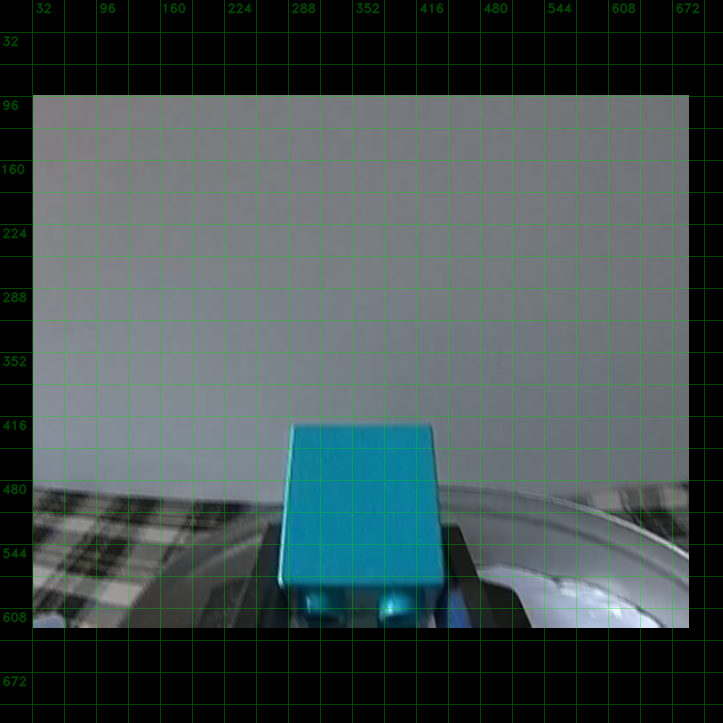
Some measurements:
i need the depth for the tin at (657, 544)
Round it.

23 centimeters

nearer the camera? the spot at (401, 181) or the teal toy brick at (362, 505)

the teal toy brick at (362, 505)

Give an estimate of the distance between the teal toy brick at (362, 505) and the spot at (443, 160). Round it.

30 centimeters

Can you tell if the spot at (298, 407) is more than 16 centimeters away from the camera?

yep

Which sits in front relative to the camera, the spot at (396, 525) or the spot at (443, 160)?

the spot at (396, 525)

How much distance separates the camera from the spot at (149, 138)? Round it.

34 centimeters

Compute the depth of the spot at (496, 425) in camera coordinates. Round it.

39 centimeters

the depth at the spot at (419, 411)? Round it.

39 centimeters

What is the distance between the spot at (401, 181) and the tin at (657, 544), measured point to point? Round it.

27 centimeters

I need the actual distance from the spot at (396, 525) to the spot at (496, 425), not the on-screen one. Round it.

31 centimeters

